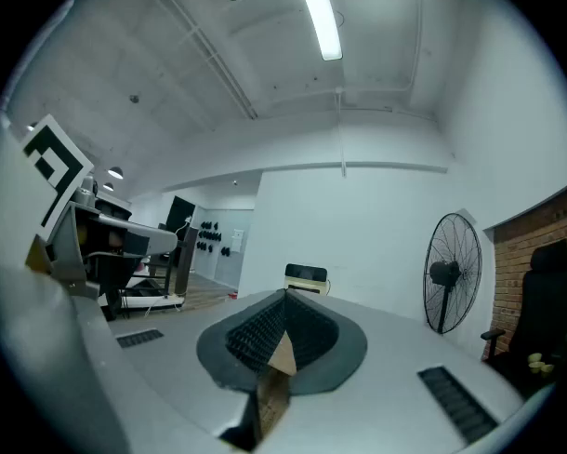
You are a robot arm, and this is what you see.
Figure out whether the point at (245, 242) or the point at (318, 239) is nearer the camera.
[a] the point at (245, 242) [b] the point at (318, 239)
b
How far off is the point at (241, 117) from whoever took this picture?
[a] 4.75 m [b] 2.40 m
b
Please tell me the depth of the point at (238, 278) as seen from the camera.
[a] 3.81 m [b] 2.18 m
a
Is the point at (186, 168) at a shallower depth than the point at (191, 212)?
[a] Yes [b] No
a
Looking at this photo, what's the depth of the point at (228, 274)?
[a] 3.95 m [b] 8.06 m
a
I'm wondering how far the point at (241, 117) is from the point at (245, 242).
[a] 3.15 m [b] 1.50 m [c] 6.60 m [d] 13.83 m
a
